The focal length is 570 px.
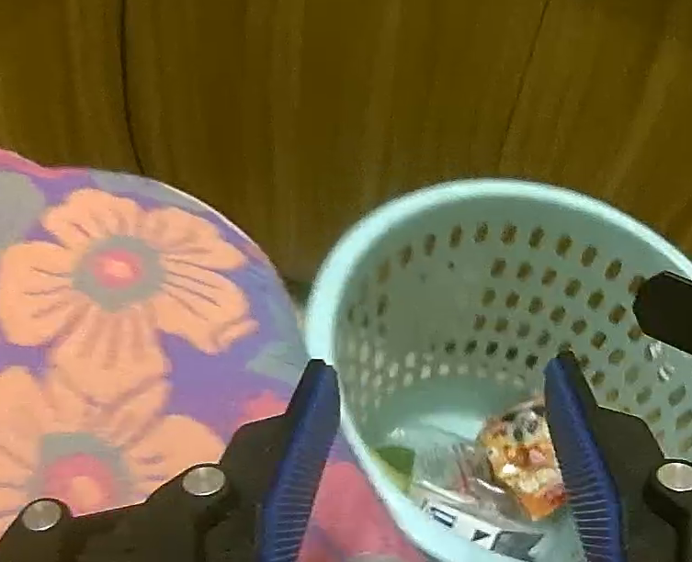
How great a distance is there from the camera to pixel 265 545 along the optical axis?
7.4 centimetres

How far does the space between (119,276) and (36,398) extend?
0.062m

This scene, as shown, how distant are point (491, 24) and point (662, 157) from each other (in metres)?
0.266

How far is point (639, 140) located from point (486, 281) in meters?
0.345

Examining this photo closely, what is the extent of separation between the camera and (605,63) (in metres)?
0.543

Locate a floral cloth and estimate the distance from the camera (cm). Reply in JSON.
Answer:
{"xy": [76, 285], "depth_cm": 21.8}

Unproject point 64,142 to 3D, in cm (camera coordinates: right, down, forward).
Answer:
(-37.2, -16.7, 65.6)

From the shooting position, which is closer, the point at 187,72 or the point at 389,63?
the point at 389,63

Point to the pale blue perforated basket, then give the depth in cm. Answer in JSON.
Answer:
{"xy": [444, 220], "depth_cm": 36.2}

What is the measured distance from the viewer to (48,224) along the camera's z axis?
0.235m

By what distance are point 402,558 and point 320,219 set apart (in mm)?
757

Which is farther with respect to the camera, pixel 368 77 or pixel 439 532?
pixel 368 77

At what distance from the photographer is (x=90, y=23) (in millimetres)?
601

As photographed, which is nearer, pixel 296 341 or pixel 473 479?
pixel 296 341

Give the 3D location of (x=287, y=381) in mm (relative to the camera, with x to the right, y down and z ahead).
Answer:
(-22, 36, 202)

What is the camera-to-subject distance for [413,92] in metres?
0.668

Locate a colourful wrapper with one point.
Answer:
[522, 464]

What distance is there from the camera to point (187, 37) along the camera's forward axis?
28.76 inches

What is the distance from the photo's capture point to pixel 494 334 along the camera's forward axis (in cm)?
45.1

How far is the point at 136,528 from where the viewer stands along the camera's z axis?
0.241 ft
